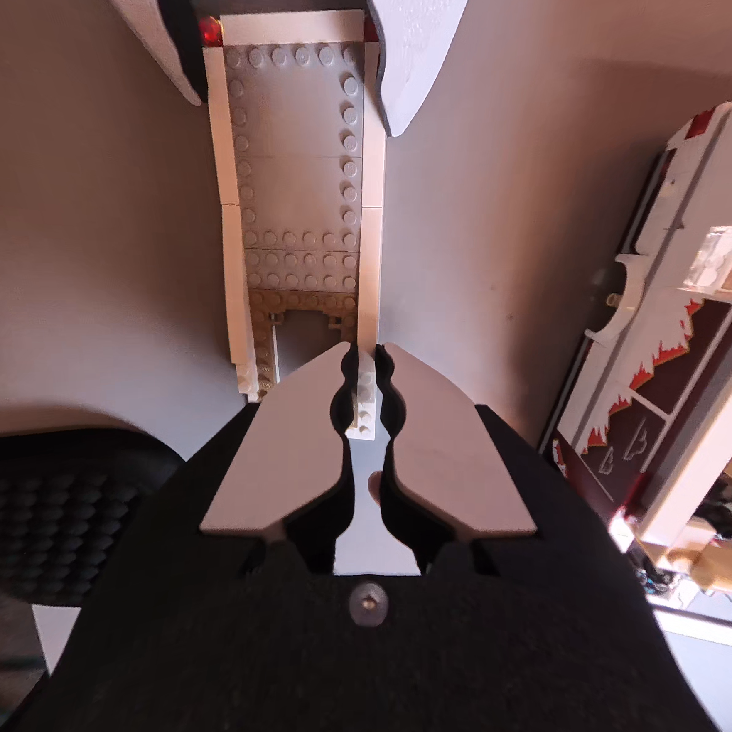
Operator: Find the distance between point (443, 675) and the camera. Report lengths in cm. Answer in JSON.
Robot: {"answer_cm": 4.2}
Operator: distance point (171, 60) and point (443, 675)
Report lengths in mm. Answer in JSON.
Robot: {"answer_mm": 155}
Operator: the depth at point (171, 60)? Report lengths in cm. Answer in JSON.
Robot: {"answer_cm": 9.9}
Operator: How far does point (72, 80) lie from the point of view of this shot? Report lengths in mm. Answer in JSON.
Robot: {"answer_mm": 131}
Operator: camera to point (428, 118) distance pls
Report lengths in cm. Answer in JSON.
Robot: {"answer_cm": 12.0}
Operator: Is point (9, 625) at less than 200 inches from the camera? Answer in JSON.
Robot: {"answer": true}
